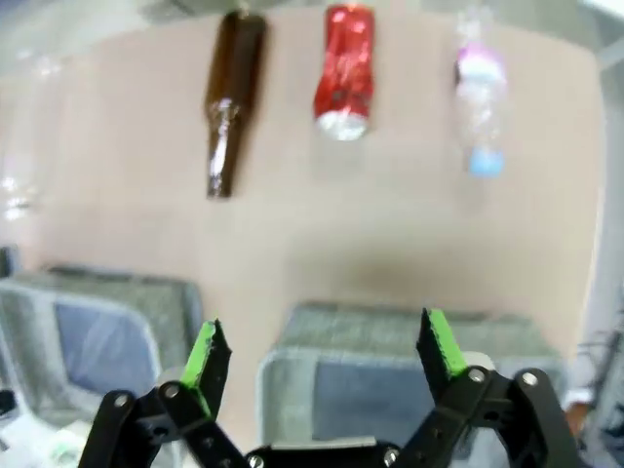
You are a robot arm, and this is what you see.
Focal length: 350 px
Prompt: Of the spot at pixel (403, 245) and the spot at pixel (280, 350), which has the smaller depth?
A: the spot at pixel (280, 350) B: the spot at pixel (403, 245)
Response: A

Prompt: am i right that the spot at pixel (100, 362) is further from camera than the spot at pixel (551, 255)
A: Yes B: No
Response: A

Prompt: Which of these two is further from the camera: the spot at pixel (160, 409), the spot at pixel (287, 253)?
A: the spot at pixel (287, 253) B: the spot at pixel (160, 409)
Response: A

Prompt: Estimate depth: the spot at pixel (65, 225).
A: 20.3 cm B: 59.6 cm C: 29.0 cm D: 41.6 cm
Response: D

